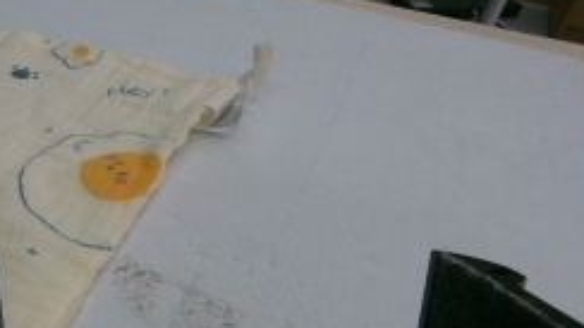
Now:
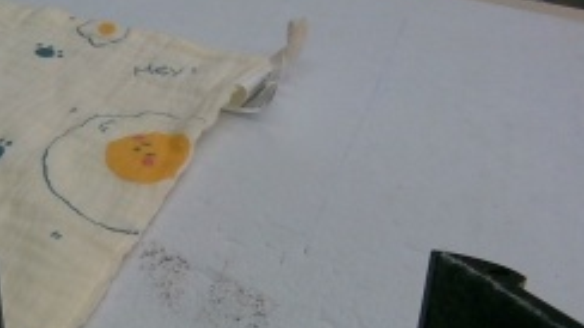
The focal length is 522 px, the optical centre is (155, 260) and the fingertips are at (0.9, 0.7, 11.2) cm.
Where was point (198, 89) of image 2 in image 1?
[169, 109]
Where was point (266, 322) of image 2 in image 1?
out of view
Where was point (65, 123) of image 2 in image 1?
[41, 142]
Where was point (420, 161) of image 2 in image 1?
[379, 178]
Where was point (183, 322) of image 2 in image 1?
out of view
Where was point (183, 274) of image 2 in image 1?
[154, 287]
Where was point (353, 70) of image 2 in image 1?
[316, 91]
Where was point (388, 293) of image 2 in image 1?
[350, 303]
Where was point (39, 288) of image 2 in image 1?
[16, 303]
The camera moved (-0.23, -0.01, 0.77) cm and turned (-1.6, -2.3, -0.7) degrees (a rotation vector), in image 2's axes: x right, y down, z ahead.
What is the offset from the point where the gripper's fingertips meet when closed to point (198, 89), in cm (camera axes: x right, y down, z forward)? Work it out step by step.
In image 1: (169, 109)
Lens distortion: small
Without the rotation = (169, 109) rotated by (1.6, 2.3, 0.7) degrees = (192, 93)
Shift in x = 192 - 198 = -6 px, too small to triangulate
Depth ≈ 25.5 cm
Right of the camera = (x - centre x) × depth / focal length = (198 - 155) × 25.5 / 522 = 2.1 cm
Down from the camera = (y - centre y) × depth / focal length = (89 - 260) × 25.5 / 522 = -8.4 cm
Offset = (right, down, depth) - fingertips = (2.1, -8.4, 25.5) - (0.9, 0.7, 11.2) = (1.2, -9.1, 14.3) cm
Would closing now pinch that exact spot? no
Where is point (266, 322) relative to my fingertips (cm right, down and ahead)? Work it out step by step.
In image 1: out of view, so can't triangulate
Depth ≈ 16.6 cm
Right of the camera = (x - centre x) × depth / focal length = (266 - 155) × 16.6 / 522 = 3.5 cm
Down from the camera = (y - centre y) × depth / focal length = (322 - 260) × 16.6 / 522 = 2.0 cm
Offset = (right, down, depth) - fingertips = (3.5, 2.0, 16.6) - (0.9, 0.7, 11.2) = (2.6, 1.3, 5.4) cm
Would closing now pinch that exact spot? no
